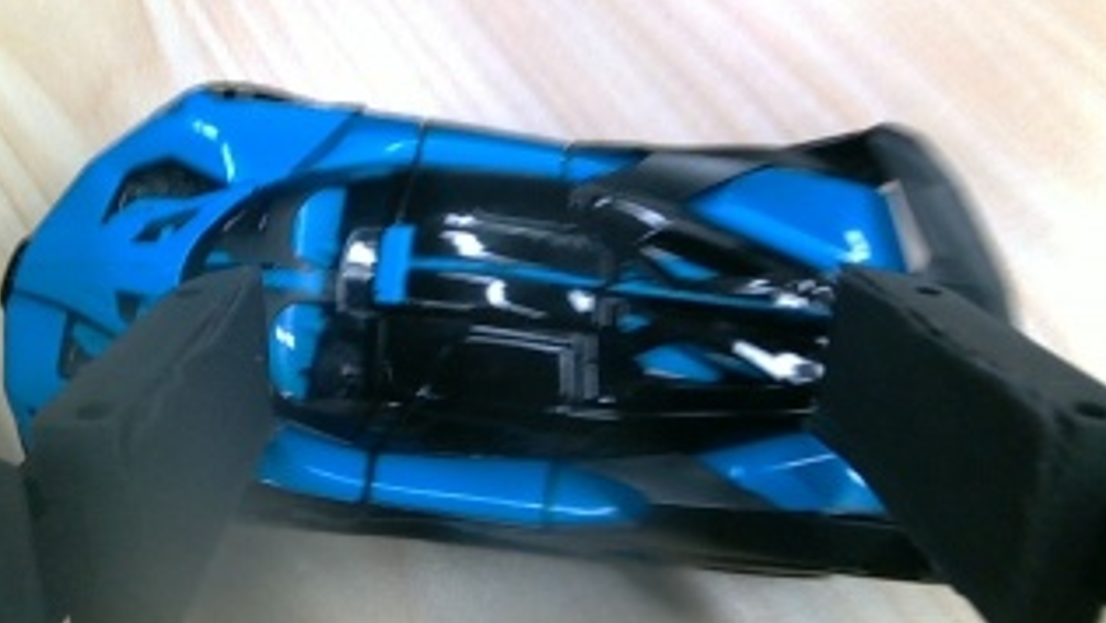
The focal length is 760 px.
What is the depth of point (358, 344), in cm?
10.5
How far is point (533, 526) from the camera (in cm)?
10.3
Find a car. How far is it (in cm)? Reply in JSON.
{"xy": [547, 306], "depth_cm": 10.4}
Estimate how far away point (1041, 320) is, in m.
0.14
